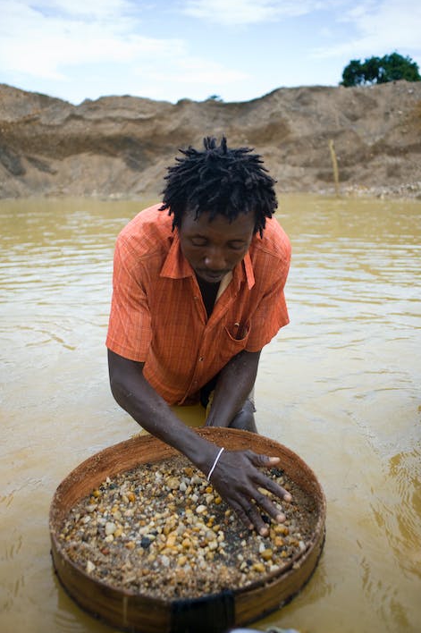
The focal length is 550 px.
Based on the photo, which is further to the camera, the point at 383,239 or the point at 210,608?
the point at 383,239

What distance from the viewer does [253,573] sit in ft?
5.27

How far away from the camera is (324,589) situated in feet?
5.54

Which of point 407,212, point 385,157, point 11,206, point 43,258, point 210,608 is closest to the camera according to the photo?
point 210,608

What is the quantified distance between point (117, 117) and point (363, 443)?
24204 mm

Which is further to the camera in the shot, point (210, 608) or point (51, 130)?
point (51, 130)

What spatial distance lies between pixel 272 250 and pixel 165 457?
948 mm

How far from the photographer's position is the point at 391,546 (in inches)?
74.1

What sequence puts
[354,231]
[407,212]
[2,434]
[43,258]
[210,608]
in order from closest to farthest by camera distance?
[210,608] → [2,434] → [43,258] → [354,231] → [407,212]

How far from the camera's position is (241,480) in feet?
5.63

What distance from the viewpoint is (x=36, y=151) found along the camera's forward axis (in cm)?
2469

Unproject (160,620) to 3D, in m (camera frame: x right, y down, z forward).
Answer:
(-0.13, 0.78, 1.41)

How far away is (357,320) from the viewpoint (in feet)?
14.3

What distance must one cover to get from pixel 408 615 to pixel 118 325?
1282 millimetres

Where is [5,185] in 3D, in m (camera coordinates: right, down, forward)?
(-8.54, -5.46, 22.84)

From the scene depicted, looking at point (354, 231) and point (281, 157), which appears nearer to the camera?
point (354, 231)

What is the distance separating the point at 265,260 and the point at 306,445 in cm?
95

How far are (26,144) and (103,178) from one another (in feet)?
12.2

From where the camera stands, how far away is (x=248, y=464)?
5.73ft

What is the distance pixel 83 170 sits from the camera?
81.0ft

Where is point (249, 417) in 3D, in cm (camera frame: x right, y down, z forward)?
(18, 47, 252)

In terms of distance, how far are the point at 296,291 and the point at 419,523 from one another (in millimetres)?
3503

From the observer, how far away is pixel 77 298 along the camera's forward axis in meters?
5.26
